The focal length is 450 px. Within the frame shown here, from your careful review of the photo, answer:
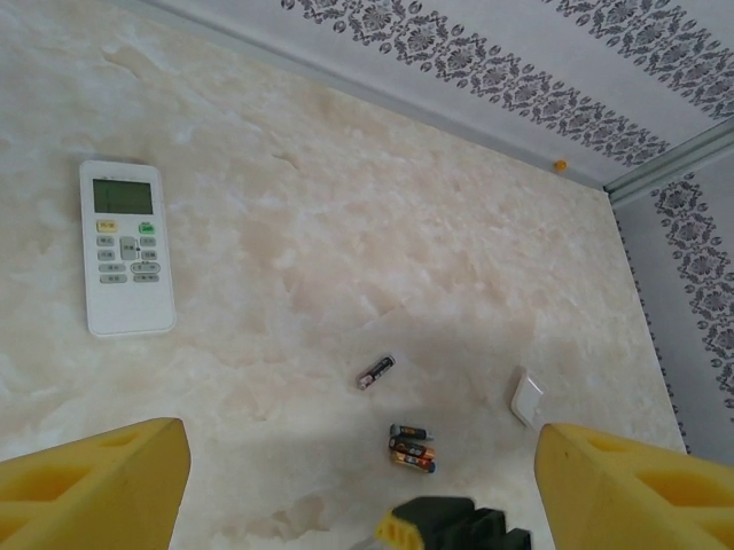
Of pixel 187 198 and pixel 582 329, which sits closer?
pixel 187 198

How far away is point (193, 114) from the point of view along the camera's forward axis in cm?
39.9

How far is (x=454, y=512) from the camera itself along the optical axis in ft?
0.92

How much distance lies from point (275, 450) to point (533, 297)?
1.242 feet

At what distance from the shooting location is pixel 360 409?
384 mm

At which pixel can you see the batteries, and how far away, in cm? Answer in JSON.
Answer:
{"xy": [374, 370], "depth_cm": 40.0}

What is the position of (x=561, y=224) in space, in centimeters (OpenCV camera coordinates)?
(29.8, -8.1, 66.3)

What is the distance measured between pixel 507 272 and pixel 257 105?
0.34 metres

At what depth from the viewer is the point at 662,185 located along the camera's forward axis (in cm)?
77.5

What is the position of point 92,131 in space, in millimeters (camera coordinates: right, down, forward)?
(-207, -115, 346)

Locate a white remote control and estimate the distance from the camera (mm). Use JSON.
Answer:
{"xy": [126, 246], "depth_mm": 313}

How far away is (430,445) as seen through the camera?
0.41 metres

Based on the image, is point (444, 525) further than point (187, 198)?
No

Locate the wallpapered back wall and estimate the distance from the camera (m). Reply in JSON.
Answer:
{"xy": [516, 69], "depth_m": 0.562}

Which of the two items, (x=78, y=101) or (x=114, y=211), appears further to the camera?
(x=78, y=101)

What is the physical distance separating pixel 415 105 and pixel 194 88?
0.29 m

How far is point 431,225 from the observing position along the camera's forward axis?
1.679 ft

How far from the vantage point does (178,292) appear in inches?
13.31

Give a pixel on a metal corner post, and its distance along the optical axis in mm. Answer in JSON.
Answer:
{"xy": [671, 172], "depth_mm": 756}

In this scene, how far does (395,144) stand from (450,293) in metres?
0.19

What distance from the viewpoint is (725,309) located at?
26.58 inches
